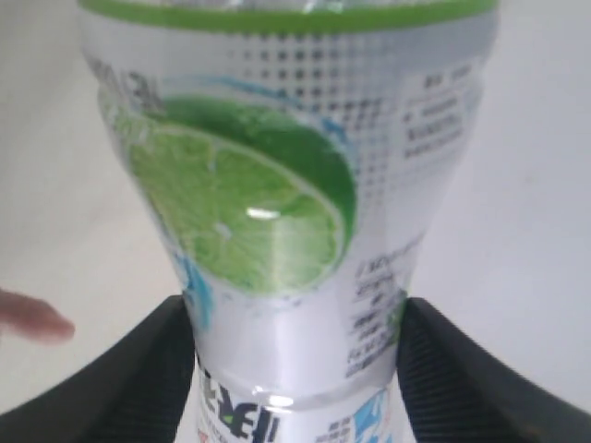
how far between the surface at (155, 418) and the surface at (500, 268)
284 millimeters
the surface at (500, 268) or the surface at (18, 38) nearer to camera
the surface at (18, 38)
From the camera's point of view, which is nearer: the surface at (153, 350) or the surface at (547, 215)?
the surface at (153, 350)
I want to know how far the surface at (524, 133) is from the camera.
328 millimeters
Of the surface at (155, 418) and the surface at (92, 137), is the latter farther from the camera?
yes
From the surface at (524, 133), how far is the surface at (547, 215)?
61 millimeters
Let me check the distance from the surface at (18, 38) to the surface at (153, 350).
152 millimeters
